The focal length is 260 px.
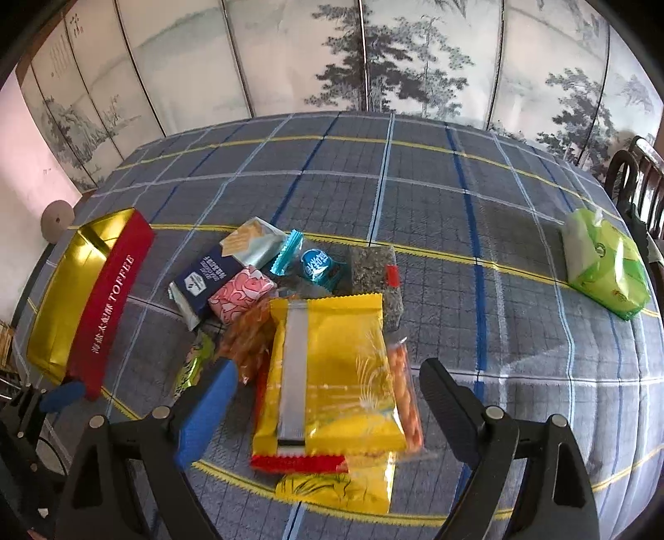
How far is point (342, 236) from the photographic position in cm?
23.9

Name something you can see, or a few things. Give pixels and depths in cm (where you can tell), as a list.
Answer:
- red packet (297, 461): 12.2 cm
- green tissue pack (606, 266)
- smaller yellow packet (338, 488): 12.1 cm
- pink wrapped sweet (243, 297): 18.6 cm
- teal candy (318, 266): 19.6 cm
- big yellow packet (332, 370): 12.4 cm

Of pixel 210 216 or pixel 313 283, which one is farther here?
pixel 210 216

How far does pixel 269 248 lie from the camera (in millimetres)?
219

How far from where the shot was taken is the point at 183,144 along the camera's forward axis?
45.3 cm

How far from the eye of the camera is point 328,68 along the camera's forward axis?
2.130 ft

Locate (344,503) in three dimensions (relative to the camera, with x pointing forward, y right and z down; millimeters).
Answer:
(118, 11, 136)

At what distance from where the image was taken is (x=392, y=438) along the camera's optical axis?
4.15 inches

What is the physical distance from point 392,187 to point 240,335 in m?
0.228

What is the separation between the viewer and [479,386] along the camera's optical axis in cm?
15.2

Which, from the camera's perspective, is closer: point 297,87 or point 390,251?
point 390,251

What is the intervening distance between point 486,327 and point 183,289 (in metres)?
0.263

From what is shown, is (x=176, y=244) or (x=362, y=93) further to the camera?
(x=362, y=93)

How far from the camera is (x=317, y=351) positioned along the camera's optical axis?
0.130 meters

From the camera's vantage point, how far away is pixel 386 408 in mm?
112

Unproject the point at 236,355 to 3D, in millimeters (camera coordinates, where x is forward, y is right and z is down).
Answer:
(152, -58, 43)

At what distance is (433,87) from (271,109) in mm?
643

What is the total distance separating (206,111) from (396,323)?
120.9 cm
